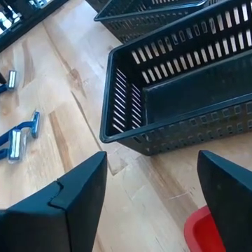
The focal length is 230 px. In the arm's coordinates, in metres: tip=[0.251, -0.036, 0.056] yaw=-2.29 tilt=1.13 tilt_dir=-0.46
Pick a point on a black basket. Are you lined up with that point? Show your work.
Black basket: pixel (220, 83)
Going straight down, the gripper lands at: (199, 210)
Offset right in the image ≈ 0.040 m
Offset up in the image ≈ 0.109 m
Image right, in the arm's axes = (cos(yaw), sin(yaw)) = (cos(-2.29), sin(-2.29)) = (-0.659, -0.752)
Image up, in the arm's axes = (-sin(yaw), cos(yaw)) = (0.752, -0.659)
Move = offset right × image right + offset up × image up = 0.040 × (-0.659, -0.752) + 0.109 × (0.752, -0.659) = (0.056, -0.102) m
Goal = tip + move = (0.251, -0.036) + (0.056, -0.102) = (0.307, -0.138) m
Length of the move = √(0.056² + (-0.102)²) = 0.116 m
Lined up (within 0.02 m)? 0.116 ≥ 0.02, so no
